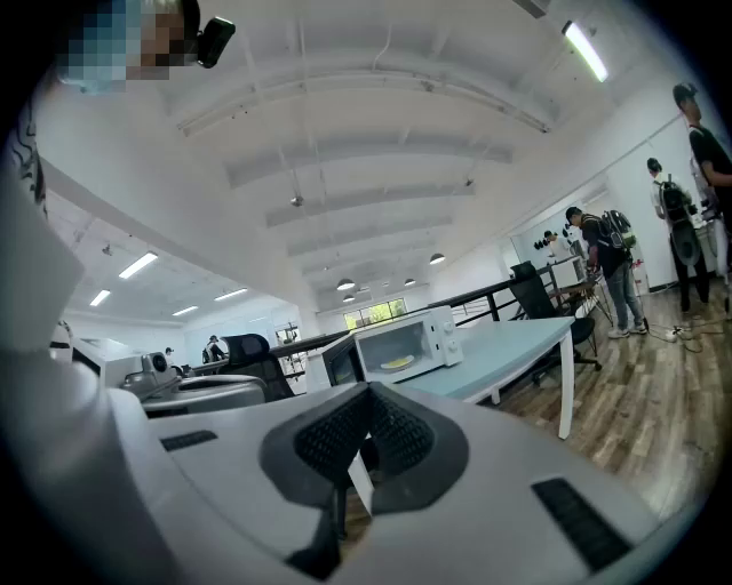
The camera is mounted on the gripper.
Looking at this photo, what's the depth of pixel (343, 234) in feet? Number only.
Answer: 15.1
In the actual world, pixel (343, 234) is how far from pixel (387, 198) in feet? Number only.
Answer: 5.1
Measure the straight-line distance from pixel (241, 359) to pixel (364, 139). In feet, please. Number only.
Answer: 10.6
